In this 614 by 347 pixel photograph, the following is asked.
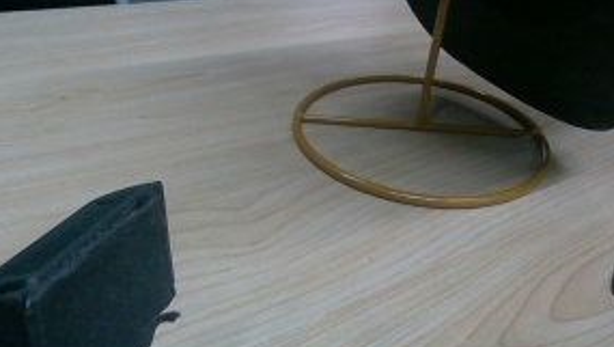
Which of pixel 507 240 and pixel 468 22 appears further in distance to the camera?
pixel 468 22

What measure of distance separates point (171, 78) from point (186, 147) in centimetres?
9.8

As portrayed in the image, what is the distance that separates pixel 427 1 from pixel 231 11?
0.267 m

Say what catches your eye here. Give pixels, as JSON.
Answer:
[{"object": "thin gold wire stand", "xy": [421, 141]}]

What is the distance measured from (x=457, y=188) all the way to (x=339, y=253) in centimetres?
8.1

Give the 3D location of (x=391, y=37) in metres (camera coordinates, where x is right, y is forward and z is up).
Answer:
(0.081, 0.447, 0.130)

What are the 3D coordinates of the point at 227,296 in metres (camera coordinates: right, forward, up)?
(-0.030, 0.182, -0.047)

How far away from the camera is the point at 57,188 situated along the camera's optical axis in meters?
0.237

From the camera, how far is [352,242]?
8.17 inches

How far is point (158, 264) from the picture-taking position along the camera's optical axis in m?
0.088

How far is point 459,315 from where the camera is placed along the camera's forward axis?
0.571 ft

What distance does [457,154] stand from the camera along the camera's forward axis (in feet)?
0.891

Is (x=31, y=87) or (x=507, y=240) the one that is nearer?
(x=507, y=240)

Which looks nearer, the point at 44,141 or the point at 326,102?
the point at 44,141

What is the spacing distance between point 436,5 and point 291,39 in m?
0.181

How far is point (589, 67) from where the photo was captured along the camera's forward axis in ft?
0.678

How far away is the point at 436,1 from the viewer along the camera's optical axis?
27.1 cm

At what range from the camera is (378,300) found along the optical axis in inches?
7.10
